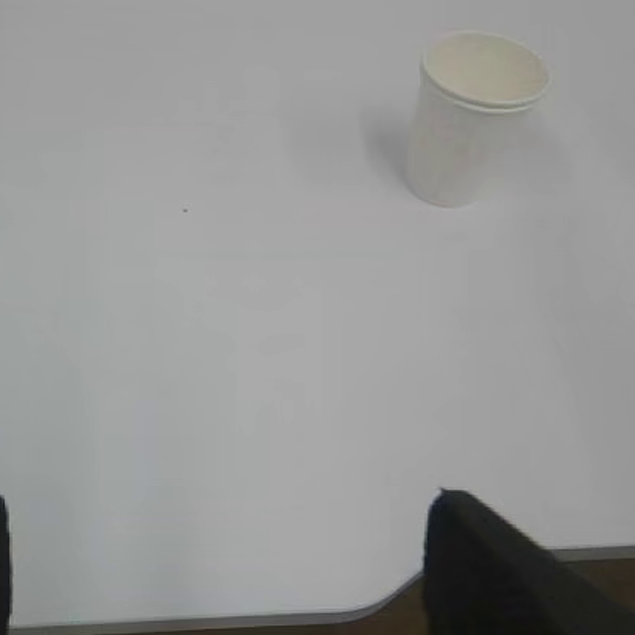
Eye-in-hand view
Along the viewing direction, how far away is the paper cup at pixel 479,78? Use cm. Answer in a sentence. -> It's roughly 47.6 centimetres from the lens.
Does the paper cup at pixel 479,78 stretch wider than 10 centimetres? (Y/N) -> N
